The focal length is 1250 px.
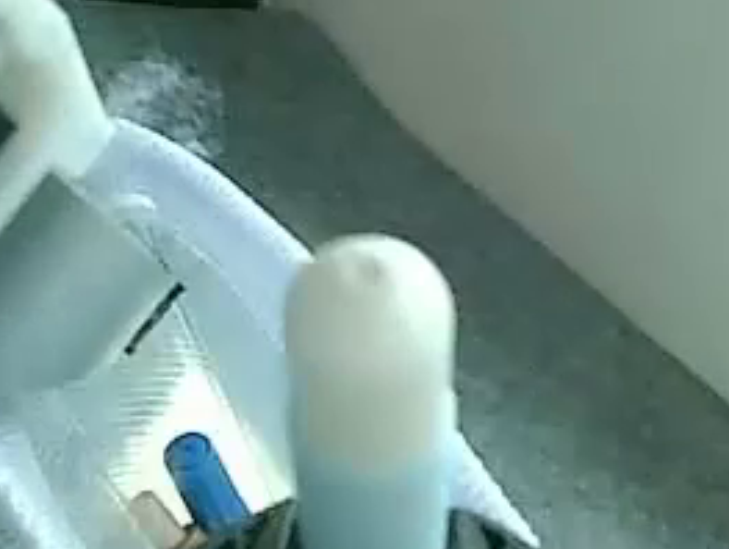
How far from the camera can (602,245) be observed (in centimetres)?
69.2

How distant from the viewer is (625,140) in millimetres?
673

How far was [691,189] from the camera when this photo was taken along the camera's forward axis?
644 mm

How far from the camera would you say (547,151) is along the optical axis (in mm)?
713

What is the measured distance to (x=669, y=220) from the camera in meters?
0.658

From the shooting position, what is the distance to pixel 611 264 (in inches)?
27.17

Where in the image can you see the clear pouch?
(217, 231)

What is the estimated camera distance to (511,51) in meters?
0.723

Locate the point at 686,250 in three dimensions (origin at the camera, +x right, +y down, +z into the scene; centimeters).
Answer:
(17.0, -1.3, 65.3)

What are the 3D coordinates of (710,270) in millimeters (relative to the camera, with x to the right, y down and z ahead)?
(181, -2, 644)

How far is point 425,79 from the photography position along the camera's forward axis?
2.552 feet

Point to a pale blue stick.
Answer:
(372,375)
